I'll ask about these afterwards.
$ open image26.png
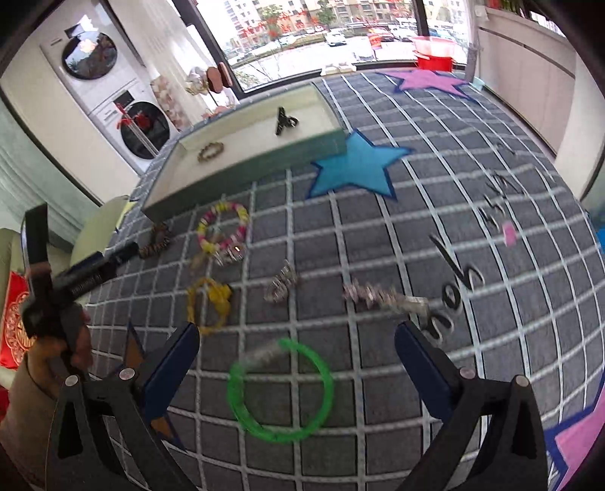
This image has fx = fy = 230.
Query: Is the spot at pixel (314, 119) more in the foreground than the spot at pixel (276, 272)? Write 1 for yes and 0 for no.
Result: 0
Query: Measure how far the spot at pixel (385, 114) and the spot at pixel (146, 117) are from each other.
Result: 70.6 inches
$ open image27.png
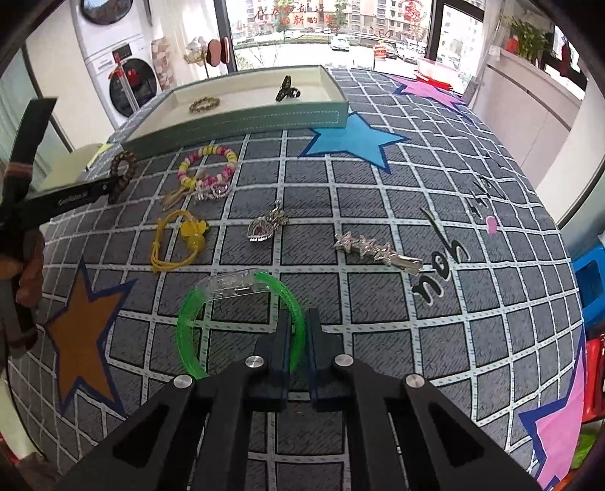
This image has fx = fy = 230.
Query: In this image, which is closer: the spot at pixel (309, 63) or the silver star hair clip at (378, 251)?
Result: the silver star hair clip at (378, 251)
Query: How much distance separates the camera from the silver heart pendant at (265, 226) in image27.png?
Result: 6.5 inches
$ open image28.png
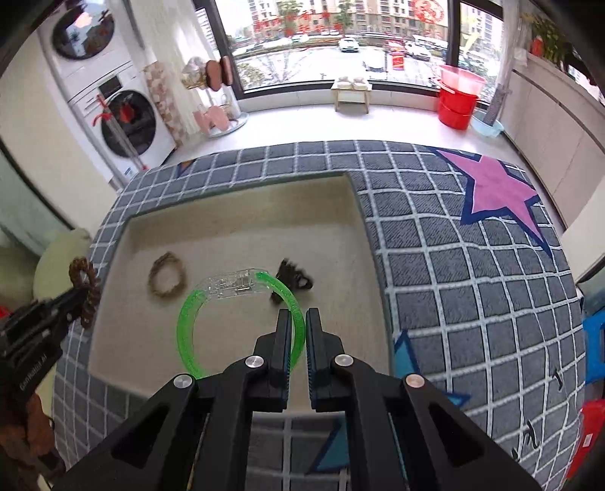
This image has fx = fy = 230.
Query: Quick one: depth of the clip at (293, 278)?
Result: 7.5 inches
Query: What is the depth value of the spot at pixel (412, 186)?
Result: 9.6 inches
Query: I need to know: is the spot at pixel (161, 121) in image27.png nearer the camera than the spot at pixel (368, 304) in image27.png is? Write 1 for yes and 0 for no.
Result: 0
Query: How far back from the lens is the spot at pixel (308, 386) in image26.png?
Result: 5.5 inches
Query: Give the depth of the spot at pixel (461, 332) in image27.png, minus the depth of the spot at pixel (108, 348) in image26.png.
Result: -3.8 inches
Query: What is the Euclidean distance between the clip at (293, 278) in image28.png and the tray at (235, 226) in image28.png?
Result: 3.9 inches
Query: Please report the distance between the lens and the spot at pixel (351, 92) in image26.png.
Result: 13.0 inches
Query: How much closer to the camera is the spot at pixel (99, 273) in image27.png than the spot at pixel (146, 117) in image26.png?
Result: 42.3 inches
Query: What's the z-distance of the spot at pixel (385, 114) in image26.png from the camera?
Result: 10.5 inches
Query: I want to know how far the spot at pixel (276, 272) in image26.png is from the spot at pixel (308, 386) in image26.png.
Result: 3.7 inches
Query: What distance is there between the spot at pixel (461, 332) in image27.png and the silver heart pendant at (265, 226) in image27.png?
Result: 6.2 inches
